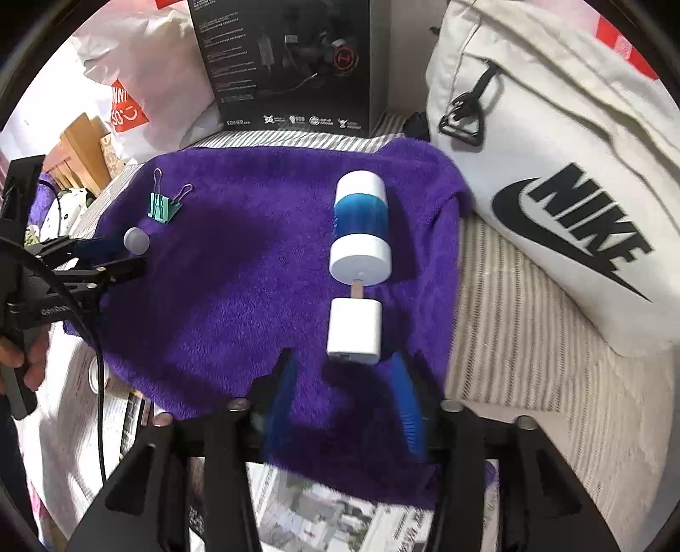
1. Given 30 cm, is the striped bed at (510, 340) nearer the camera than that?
yes
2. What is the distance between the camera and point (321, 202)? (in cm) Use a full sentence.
As far as I can tell, point (321, 202) is 20.2 cm from the camera.
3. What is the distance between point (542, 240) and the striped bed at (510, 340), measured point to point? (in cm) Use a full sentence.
The vector from point (542, 240) to the striped bed at (510, 340) has a length of 7.5 cm.
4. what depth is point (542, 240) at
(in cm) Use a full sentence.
Measured from the camera, point (542, 240) is 14.4 cm away.
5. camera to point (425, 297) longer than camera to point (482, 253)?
no
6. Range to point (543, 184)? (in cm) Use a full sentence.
The distance between the lens and point (543, 184) is 12.1 cm.
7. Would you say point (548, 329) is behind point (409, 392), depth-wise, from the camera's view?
yes
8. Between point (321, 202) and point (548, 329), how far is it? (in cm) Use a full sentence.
The distance from point (548, 329) to point (321, 202) is 20.4 cm.
